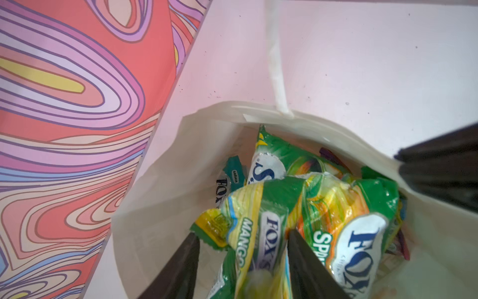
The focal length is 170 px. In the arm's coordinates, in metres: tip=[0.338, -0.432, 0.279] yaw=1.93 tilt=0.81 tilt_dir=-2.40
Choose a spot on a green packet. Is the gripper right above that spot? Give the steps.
Green packet: pixel (279, 159)
Where the gripper would land: (241, 242)
Error right in the picture ≈ 0.018 m
Error up in the picture ≈ 0.054 m
Picture right, in the arm's axes = (cos(yaw), sin(yaw)) = (cos(1.93), sin(1.93)) = (-0.352, 0.936)
Picture up, in the arm's axes = (-sin(yaw), cos(yaw)) = (-0.936, -0.352)
Move = error right · picture right + error up · picture up = 0.018 · (-0.352, 0.936) + 0.054 · (-0.936, -0.352) = (-0.057, -0.002) m
New position = tip + move = (0.338, -0.432) + (-0.057, -0.002) = (0.281, -0.434) m
Length of the move = √((-0.057)² + (-0.002)²) = 0.057 m
Lined up (within 0.02 m)? 0.057 ≥ 0.02, so no
